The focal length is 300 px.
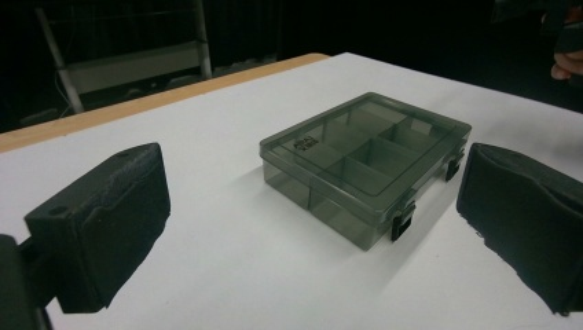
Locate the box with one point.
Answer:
[365,161]

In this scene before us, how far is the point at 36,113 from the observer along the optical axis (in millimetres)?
1598

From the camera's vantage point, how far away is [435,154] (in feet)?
0.945

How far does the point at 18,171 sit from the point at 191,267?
23.7 cm

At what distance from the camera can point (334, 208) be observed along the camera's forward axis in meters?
0.253

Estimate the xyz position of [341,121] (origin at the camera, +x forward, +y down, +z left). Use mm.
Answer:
(365, -53, -61)

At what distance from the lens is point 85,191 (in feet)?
0.204

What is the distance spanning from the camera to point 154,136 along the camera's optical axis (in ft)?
1.236

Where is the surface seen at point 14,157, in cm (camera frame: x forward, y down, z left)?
(32.8, -0.9, 30.7)

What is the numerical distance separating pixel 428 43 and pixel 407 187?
0.794m

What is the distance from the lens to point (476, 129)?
43.7 cm

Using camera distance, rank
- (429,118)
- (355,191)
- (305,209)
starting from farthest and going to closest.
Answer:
1. (429,118)
2. (305,209)
3. (355,191)

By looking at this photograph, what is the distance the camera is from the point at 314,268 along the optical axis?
0.227 m

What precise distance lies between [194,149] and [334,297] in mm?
237

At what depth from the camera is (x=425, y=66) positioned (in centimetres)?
89.9

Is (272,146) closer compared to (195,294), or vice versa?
(195,294)

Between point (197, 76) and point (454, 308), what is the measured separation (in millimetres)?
2064

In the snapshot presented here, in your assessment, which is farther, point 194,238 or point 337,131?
point 337,131
